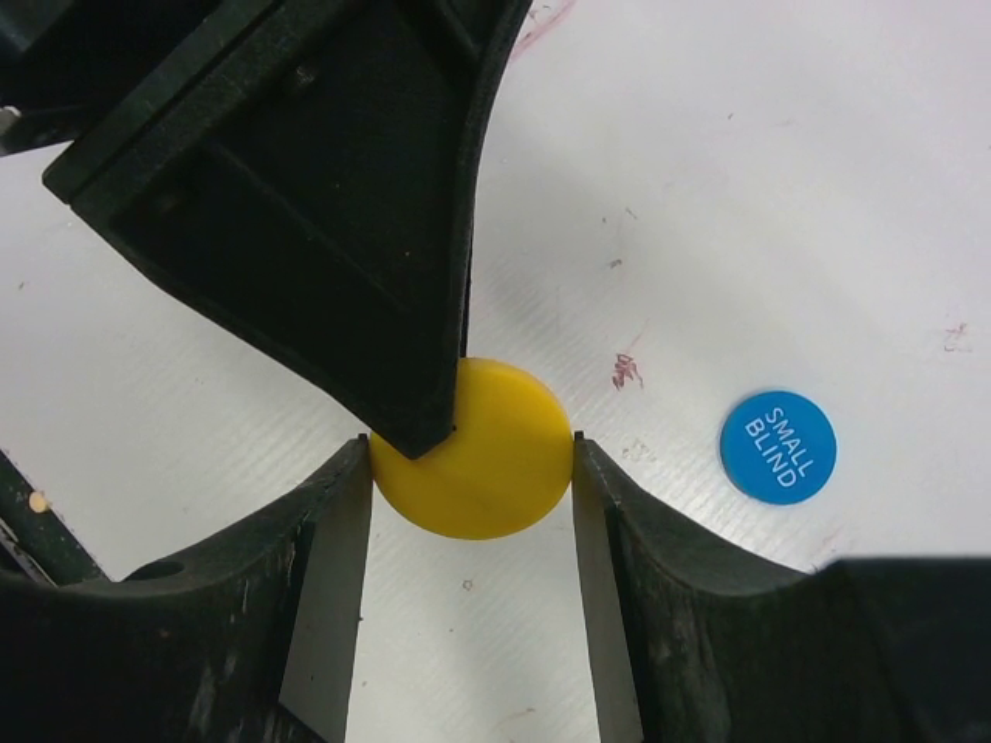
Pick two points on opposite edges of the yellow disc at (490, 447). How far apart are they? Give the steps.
Actual span: about 4.7 cm
Edges: (407, 518), (551, 396)
Span in the image = sqrt((551 - 407)^2 + (518 - 396)^2) = 189 px
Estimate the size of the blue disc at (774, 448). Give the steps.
Actual span: about 5.2 cm
Edges: (720, 448), (836, 448)
Span in the image = 836 - 720 = 116 px
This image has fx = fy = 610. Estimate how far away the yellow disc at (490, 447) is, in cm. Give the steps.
Depth = focal length * actual span / span in the image = 610 * 4.7 / 189 = 15.2 cm
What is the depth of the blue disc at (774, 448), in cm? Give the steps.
Depth = focal length * actual span / span in the image = 610 * 5.2 / 116 = 27.3 cm
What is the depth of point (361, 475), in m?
0.122
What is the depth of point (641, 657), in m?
0.072
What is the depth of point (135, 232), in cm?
8.8
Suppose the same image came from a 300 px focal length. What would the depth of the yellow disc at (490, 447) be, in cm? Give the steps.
Depth = focal length * actual span / span in the image = 300 * 4.7 / 189 = 7.5 cm
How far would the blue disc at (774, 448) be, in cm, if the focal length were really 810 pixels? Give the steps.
Depth = focal length * actual span / span in the image = 810 * 5.2 / 116 = 36.3 cm
